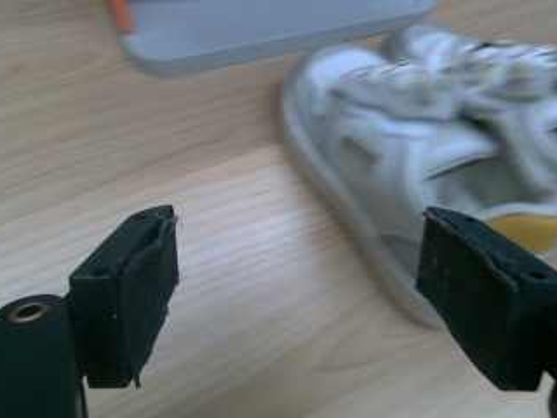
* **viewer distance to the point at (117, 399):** 13.6 cm.
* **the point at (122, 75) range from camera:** 22.6 cm.
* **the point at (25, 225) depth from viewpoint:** 16.6 cm.
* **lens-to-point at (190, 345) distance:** 15.0 cm.
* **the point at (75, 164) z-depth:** 18.7 cm.
